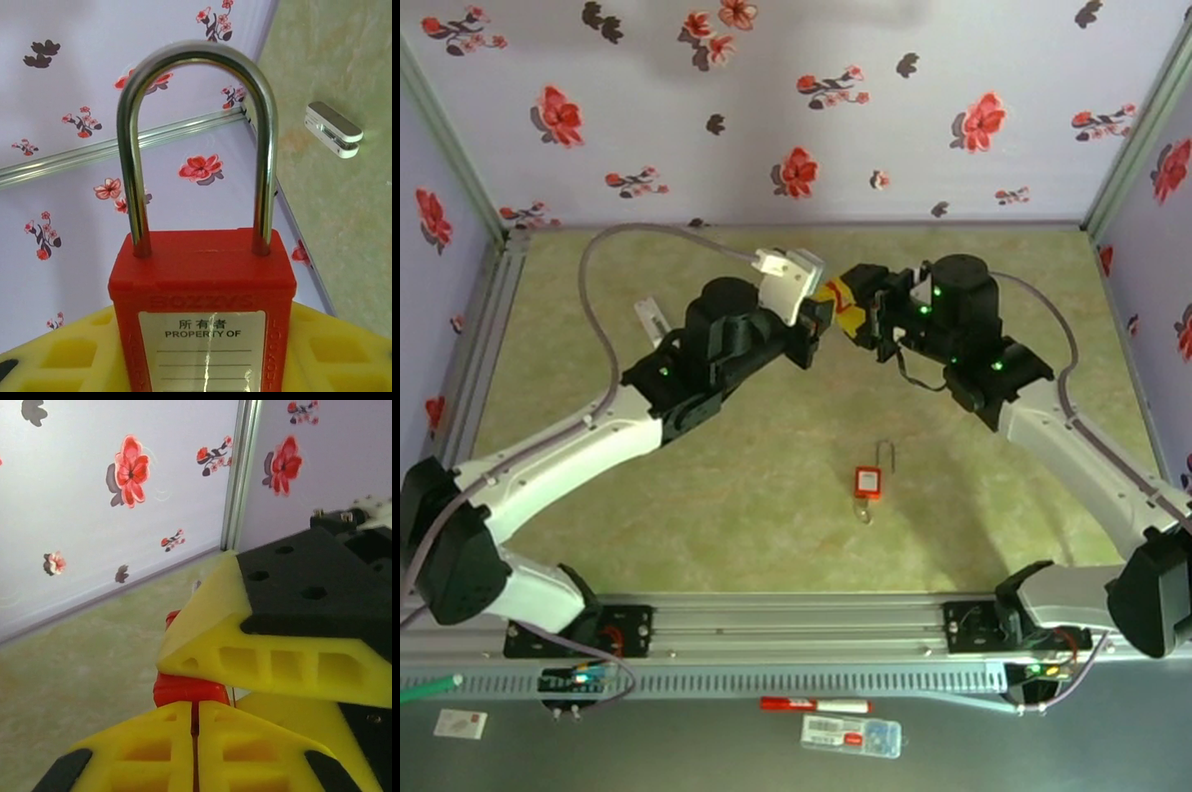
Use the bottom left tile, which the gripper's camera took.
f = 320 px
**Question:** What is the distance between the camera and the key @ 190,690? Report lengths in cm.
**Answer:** About 9.0 cm from the camera.

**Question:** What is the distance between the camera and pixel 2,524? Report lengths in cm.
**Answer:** About 45.2 cm from the camera.

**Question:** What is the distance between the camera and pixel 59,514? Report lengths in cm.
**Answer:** About 50.5 cm from the camera.

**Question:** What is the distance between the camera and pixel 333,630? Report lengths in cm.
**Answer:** About 6.7 cm from the camera.

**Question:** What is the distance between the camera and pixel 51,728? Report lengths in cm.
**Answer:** About 41.0 cm from the camera.

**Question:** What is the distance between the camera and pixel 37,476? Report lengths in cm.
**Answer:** About 45.5 cm from the camera.

